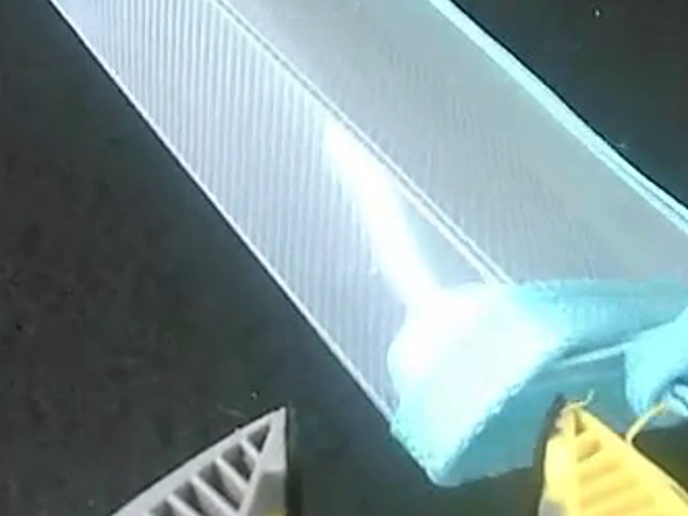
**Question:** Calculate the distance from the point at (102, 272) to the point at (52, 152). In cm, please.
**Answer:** 5.8 centimeters

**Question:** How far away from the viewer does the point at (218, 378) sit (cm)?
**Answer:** 27.5 centimeters

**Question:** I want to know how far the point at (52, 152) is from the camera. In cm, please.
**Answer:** 33.9 centimeters

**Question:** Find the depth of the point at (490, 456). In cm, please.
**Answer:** 15.1 centimeters

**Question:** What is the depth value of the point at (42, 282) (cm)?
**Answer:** 31.2 centimeters

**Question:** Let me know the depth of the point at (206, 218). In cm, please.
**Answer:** 30.4 centimeters

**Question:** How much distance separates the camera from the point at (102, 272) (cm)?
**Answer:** 30.7 centimeters

